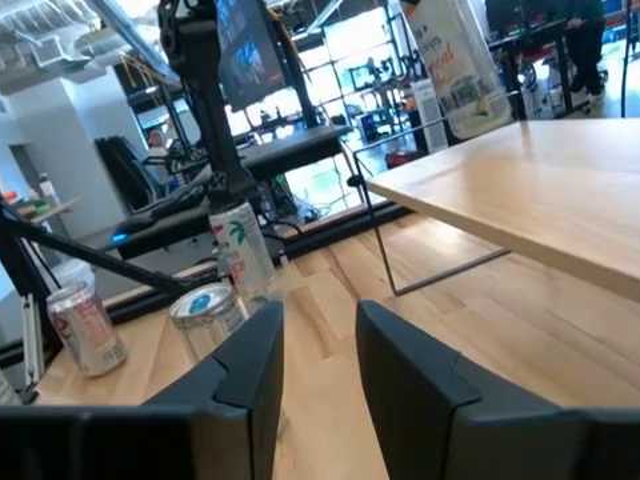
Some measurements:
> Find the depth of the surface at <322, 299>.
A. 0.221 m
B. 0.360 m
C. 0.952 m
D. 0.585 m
D
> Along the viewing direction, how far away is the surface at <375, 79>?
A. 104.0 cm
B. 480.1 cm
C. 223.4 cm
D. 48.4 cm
B
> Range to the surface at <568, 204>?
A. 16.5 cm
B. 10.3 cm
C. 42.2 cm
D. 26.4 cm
D
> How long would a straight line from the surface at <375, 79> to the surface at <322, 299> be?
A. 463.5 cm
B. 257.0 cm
A
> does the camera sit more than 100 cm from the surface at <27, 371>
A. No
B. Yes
A
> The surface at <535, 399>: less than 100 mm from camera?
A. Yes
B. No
A
